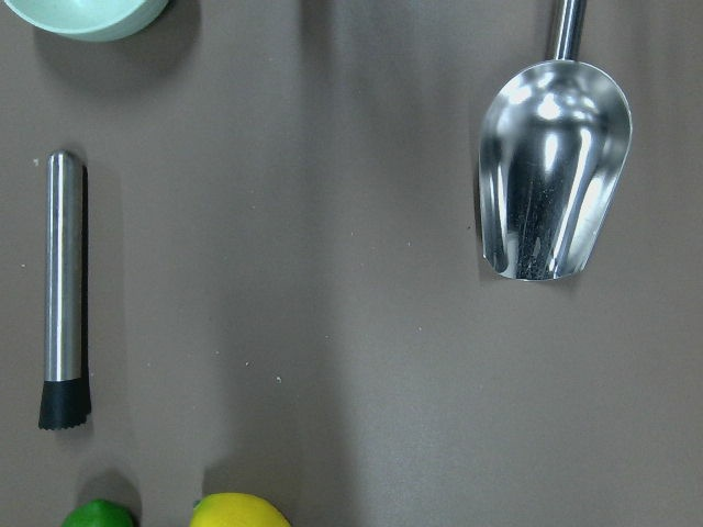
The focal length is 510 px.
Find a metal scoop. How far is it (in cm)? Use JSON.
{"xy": [557, 125], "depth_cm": 33.7}
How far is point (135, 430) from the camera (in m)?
0.392
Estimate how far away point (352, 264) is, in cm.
38.0
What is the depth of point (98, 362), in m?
0.394
